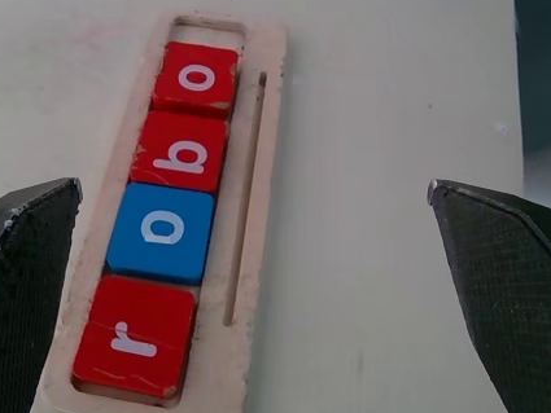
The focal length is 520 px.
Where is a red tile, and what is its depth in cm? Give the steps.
Position in the image: (134, 347)
Edge pixels: (123, 389), (147, 282)
Size in pixels = √((147 − 123)² + (389 − 282)²) = 110 px
Actual size ≈ 3.1 cm
Depth = focal length × actual size / size in pixels = 520 × 3.1 / 110 = 14.7 cm
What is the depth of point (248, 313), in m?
0.158
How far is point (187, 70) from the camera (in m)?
0.204
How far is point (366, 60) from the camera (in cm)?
22.5
